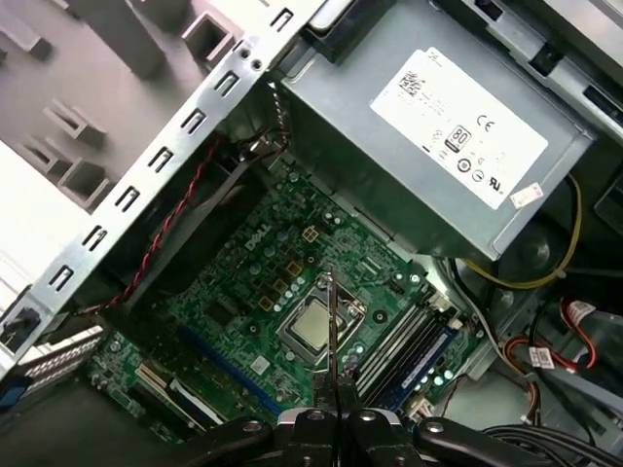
Say how far the silver chip @ (311, 328) is from the surface at (450, 110).
20.1 centimeters
Say how far the surface at (41, 394) is from the surface at (159, 113).
23.4 centimeters
Say how far the surface at (566, 369) is from the surface at (384, 406).
13.2 centimeters
Say how far the surface at (501, 182) is from the surface at (402, 165).
4.8 centimeters
Find the distance between the silver chip @ (311, 328) and the camera.
31.6 centimeters
distance camera the surface at (41, 394)
26.8 centimeters
Range to the surface at (450, 110)?
18.3 centimeters
Depth check: is the surface at (384, 406) in front of the surface at (501, 182) from the camera's point of view? (yes/no)
no
